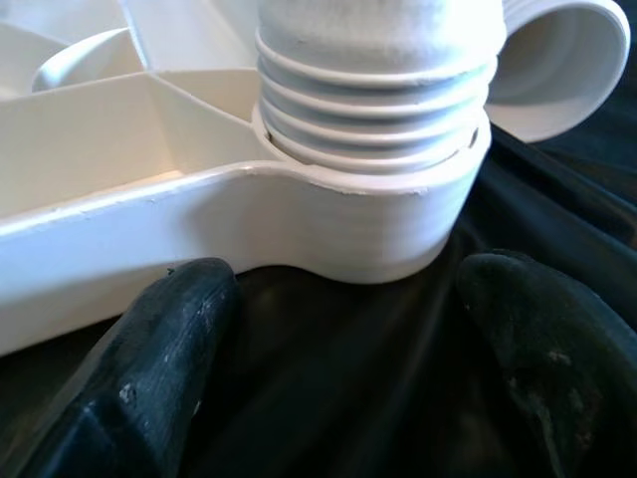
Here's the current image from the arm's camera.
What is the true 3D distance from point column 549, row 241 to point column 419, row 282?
About 3.7 cm

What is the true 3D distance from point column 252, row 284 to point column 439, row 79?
About 6.7 cm

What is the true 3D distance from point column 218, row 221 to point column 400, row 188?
About 4.0 cm

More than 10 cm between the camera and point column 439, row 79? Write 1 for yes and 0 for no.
0

